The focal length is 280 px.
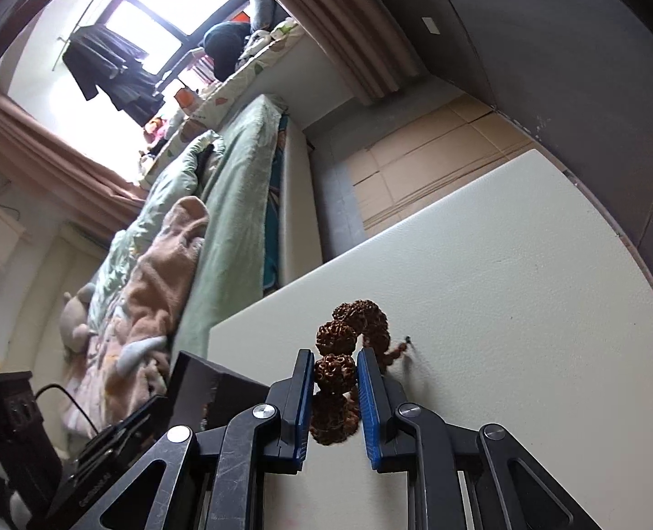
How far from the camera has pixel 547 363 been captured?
11.8cm

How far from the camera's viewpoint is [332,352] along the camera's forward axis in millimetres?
129

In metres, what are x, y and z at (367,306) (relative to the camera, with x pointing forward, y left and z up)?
(0.142, -0.021, -0.021)

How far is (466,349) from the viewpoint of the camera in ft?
0.516

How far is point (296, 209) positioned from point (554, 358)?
79.4cm

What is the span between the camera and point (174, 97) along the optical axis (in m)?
1.324

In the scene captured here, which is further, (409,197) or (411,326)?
(409,197)

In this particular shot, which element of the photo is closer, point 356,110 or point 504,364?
point 504,364

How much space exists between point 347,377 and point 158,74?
266.8 cm

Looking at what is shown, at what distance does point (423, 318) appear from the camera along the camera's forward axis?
18.8 cm

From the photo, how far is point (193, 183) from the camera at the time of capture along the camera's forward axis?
747 mm

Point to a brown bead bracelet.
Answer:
(336, 369)

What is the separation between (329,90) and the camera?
54.18 inches

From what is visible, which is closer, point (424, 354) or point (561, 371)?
point (561, 371)

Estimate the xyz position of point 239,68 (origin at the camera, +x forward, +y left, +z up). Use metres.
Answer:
(1.325, 0.523, 1.190)

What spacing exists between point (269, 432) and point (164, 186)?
3.080 ft

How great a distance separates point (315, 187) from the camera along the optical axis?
1.283 meters

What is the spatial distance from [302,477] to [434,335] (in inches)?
5.93
